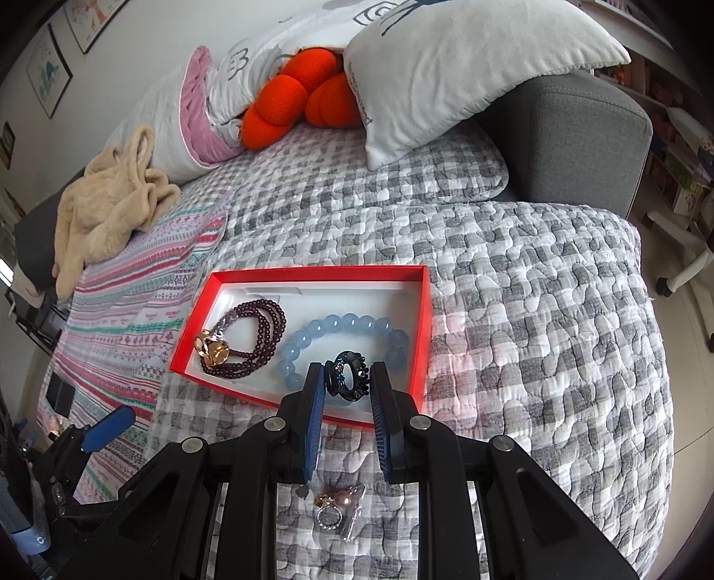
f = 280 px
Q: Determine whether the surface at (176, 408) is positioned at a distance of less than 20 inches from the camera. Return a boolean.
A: true
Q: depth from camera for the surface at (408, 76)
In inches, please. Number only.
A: 9.3
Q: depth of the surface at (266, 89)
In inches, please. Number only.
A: 18.4
